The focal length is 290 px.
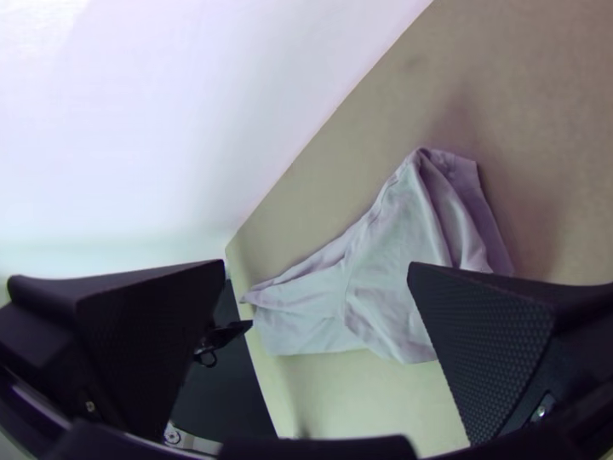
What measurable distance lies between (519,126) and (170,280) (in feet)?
0.800

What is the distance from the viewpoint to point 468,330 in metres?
0.068

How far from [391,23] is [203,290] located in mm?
323

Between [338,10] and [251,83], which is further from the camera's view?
[251,83]

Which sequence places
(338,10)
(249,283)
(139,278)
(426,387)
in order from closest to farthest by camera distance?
(139,278) < (338,10) < (426,387) < (249,283)

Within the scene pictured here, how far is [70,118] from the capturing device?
27.2cm

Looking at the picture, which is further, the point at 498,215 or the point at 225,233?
the point at 225,233

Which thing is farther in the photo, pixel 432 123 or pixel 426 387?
pixel 426 387

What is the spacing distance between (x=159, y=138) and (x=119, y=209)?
284mm

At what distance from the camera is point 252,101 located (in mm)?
358

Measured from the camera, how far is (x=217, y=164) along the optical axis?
49.4 centimetres

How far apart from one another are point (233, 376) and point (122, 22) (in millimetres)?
1801

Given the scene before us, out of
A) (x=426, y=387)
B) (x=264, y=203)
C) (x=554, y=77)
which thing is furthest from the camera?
(x=264, y=203)

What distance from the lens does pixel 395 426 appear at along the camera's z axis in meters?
0.339

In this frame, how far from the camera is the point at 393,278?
31.9 cm

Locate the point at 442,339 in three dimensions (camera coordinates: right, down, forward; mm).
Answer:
(43, 37, 83)

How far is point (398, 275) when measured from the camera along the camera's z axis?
0.311 metres

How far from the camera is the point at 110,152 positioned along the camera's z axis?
36.9cm

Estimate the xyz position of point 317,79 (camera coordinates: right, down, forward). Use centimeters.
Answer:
(1.3, -19.1, 33.9)

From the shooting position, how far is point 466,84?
0.673 ft

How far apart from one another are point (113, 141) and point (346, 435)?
0.644 meters

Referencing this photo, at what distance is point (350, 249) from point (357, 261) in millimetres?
22

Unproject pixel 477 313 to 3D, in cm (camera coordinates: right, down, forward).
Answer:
(4.3, 2.3, 6.4)
